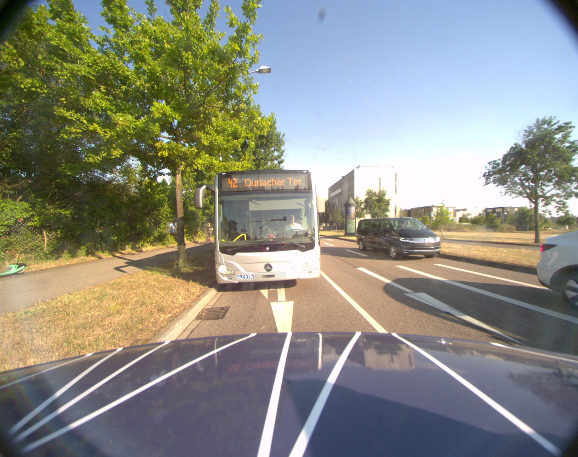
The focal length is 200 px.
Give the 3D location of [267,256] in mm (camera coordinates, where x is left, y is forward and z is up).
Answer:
(506, 4528, -570)

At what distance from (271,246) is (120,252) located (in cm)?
1035

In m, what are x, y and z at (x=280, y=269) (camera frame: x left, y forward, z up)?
(0.22, 4.49, -0.86)

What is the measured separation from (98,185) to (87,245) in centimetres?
266

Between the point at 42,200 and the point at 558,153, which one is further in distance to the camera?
the point at 558,153

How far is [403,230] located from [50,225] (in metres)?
14.7

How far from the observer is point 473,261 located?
7.99m

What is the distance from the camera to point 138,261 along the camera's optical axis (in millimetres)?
9158

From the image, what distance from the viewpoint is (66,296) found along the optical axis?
4616 millimetres

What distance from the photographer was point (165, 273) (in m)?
7.01

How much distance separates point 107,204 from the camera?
1001 centimetres

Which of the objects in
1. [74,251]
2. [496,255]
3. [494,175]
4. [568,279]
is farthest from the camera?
[494,175]

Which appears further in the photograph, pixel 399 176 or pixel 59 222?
pixel 399 176

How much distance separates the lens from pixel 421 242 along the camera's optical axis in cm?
820

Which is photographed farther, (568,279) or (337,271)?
(337,271)

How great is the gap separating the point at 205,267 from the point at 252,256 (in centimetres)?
339

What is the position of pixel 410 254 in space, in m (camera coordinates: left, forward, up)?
(-4.90, 8.25, -0.95)

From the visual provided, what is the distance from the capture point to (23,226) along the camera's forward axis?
6.83 metres

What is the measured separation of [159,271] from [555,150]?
2782 cm

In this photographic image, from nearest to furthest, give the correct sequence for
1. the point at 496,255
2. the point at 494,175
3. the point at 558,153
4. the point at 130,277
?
1. the point at 130,277
2. the point at 496,255
3. the point at 558,153
4. the point at 494,175

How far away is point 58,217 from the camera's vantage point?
8027mm

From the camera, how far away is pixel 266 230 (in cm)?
1214

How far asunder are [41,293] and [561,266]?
10738 millimetres
